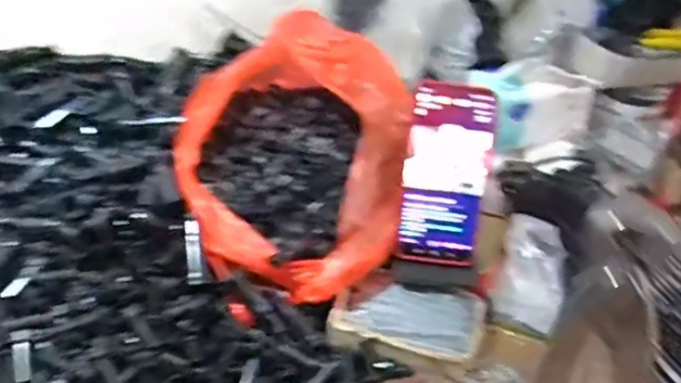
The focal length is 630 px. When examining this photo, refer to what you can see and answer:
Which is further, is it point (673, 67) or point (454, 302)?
point (673, 67)

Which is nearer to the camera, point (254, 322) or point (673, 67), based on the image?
point (254, 322)

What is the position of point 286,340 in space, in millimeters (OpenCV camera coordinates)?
(-46, 128, 541)

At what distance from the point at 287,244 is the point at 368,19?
1.059 ft

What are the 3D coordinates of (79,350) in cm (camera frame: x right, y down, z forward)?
(-20.0, 12.2, 49.5)

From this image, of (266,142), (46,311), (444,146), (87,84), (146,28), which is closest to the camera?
(46,311)

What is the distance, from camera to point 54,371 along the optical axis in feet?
1.59

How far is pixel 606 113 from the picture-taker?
2.833ft

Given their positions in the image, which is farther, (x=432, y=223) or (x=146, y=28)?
(x=146, y=28)

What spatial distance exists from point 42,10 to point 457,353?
0.62 meters

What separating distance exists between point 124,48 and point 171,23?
66mm

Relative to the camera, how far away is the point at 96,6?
793mm

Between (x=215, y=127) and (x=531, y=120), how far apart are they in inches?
16.87

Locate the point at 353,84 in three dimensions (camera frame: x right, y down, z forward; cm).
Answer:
(1.3, -10.0, 60.2)

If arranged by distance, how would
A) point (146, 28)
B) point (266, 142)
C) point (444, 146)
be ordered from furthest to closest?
point (146, 28) > point (266, 142) > point (444, 146)

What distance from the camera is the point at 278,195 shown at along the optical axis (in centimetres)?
59.2

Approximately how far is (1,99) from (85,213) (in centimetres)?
26.4

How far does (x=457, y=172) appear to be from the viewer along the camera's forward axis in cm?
58.0

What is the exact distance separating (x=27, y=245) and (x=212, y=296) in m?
0.16

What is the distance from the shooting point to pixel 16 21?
773mm

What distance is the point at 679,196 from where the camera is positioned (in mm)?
884

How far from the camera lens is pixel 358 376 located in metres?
0.53

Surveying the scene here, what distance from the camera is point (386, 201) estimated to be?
584mm
